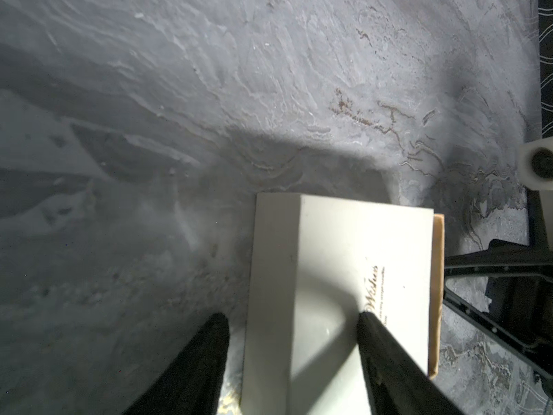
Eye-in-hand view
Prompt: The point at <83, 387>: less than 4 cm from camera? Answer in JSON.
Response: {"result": false}

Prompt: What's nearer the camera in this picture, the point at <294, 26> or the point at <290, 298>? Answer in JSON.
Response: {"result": "point at <290, 298>"}

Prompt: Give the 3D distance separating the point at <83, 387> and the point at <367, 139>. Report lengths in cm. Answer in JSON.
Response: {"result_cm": 16.2}

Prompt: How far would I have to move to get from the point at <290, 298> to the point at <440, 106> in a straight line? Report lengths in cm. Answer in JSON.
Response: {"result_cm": 20.5}

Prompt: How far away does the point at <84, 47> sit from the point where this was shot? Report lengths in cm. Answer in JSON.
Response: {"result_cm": 7.5}

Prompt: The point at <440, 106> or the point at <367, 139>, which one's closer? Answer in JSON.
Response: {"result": "point at <367, 139>"}

